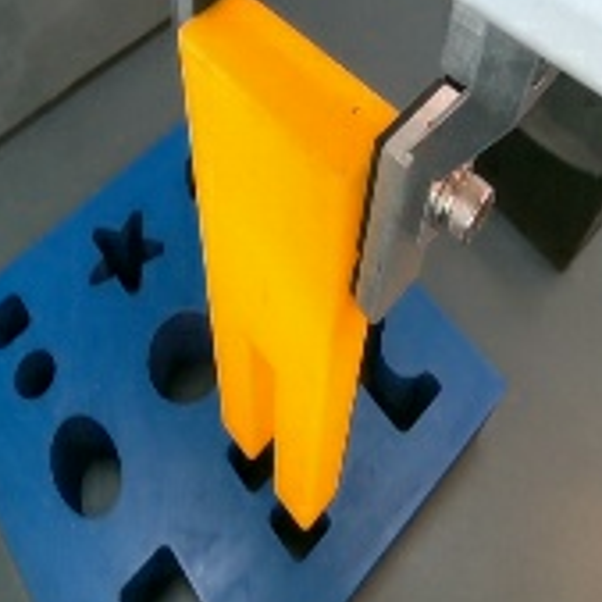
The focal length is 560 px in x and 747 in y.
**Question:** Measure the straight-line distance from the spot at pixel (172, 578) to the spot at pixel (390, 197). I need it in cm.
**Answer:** Approx. 24.3 cm.

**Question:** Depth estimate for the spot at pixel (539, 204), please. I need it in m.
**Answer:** Approx. 0.376 m.

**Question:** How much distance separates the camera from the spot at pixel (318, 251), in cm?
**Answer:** Approx. 12.6 cm.

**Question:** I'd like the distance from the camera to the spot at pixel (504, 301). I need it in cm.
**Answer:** Approx. 37.7 cm.

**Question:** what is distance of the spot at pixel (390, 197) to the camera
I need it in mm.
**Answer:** Approx. 109 mm.

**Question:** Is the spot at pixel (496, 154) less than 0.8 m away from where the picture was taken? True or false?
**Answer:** True.

